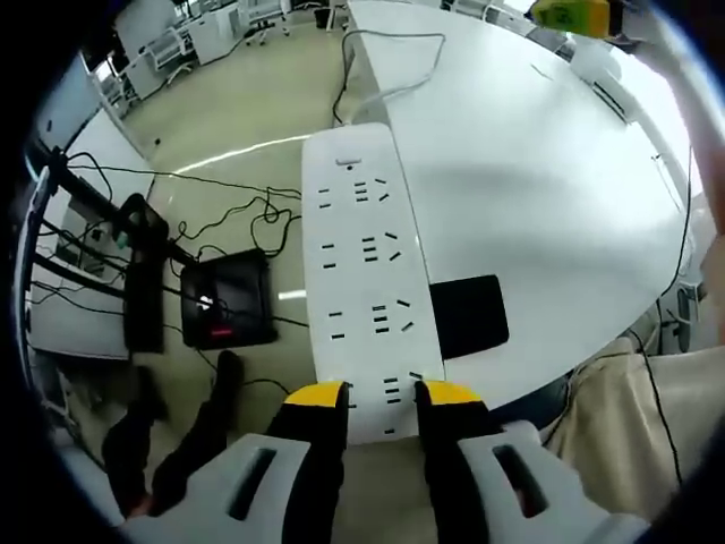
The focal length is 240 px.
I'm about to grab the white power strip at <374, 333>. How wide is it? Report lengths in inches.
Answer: About 2.8 inches
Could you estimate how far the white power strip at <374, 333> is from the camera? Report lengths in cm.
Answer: About 13.1 centimetres
